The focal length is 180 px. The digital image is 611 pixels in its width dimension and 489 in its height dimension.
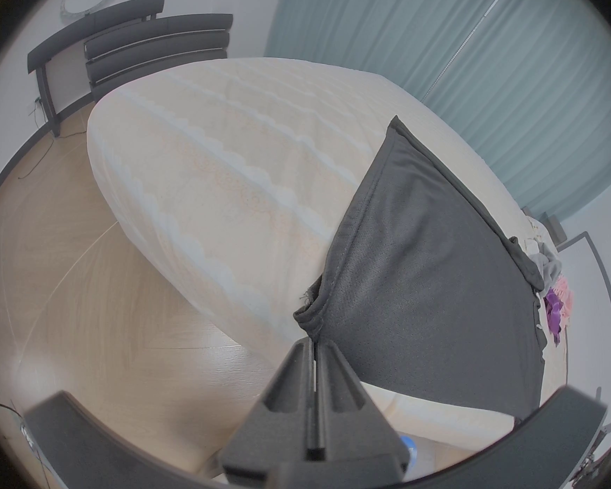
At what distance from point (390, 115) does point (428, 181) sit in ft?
0.879

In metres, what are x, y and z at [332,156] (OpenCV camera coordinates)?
(0.029, -0.097, 0.189)

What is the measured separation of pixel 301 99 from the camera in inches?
9.86

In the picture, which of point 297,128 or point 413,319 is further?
point 297,128

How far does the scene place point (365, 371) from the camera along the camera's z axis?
0.106 metres

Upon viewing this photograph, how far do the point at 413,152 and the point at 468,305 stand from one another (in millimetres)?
250

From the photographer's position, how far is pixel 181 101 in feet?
0.552

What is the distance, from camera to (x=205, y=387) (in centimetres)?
36.6

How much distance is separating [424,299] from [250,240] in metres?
0.149

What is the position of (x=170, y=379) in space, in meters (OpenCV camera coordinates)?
(-0.359, 0.348, 0.342)

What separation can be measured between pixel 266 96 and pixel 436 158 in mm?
311

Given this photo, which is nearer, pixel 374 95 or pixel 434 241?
pixel 434 241

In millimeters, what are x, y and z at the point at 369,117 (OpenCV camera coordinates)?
(120, -245, 297)

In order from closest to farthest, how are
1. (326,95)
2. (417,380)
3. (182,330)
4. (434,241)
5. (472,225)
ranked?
(417,380), (434,241), (472,225), (326,95), (182,330)

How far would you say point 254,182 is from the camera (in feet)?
0.464

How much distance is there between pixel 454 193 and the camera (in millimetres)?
244

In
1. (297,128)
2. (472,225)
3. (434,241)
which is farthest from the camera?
(472,225)

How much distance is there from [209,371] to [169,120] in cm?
53.4

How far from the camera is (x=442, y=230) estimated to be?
182 mm

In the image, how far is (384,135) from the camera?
27.0 centimetres

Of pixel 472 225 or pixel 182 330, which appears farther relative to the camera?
pixel 182 330

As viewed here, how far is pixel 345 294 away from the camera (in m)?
0.118

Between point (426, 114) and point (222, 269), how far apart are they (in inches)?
40.35
